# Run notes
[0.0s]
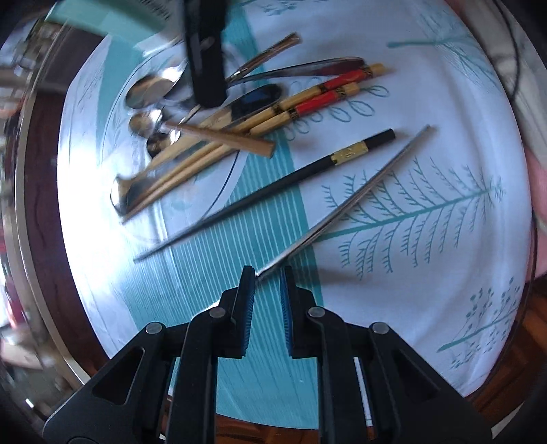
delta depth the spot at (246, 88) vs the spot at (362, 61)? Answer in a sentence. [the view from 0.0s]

It's 2 centimetres farther away.

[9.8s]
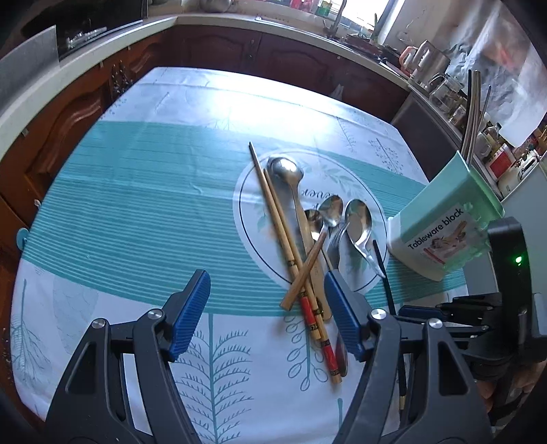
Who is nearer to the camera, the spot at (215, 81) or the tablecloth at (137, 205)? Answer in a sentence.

That would be the tablecloth at (137, 205).

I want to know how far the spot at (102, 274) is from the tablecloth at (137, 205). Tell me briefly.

Straight line: 8 centimetres.

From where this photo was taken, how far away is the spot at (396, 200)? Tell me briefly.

30 centimetres, roughly.

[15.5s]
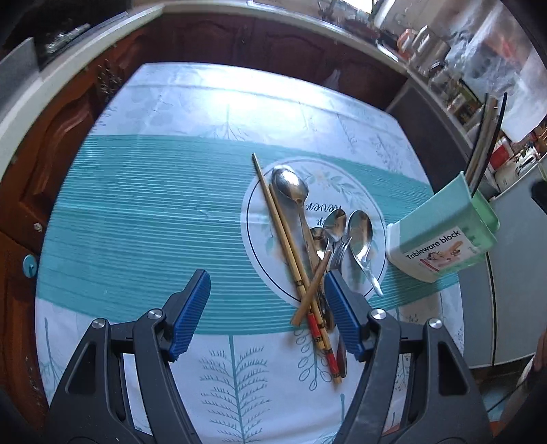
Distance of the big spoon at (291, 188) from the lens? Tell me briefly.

Roughly 25 centimetres.

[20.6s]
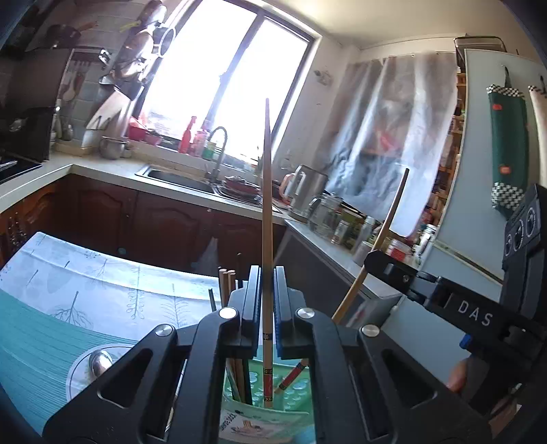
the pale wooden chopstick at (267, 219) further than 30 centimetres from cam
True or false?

False.

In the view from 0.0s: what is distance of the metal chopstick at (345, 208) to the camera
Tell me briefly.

Roughly 10 centimetres.

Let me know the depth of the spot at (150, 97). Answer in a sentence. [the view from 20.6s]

It's roughly 117 centimetres from the lens.

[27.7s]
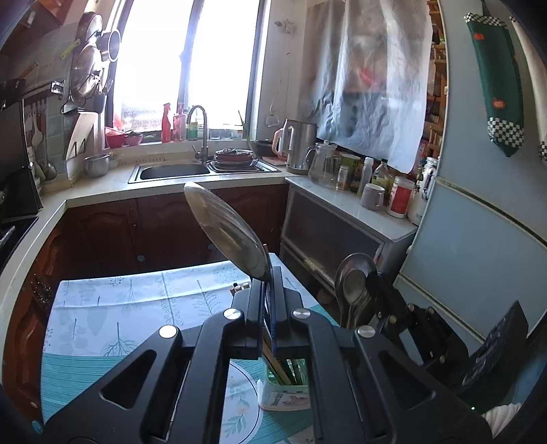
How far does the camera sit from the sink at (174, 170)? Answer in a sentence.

The sink at (174, 170) sits about 106 centimetres away.

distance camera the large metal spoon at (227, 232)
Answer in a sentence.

The large metal spoon at (227, 232) sits about 10 centimetres away.

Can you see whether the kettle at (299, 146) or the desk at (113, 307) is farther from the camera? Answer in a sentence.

The kettle is deeper.

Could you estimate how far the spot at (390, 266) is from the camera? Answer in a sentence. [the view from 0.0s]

The spot at (390, 266) sits about 10 centimetres away.

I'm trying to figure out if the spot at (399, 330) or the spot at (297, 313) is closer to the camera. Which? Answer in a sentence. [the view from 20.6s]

That would be the spot at (297, 313).

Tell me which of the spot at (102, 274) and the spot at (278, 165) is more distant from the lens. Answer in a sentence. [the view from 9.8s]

It's the spot at (278, 165).

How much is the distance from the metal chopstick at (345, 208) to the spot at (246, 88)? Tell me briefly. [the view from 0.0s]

Looks like 9 centimetres.

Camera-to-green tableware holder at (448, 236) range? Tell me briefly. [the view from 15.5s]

Approximately 17 centimetres.

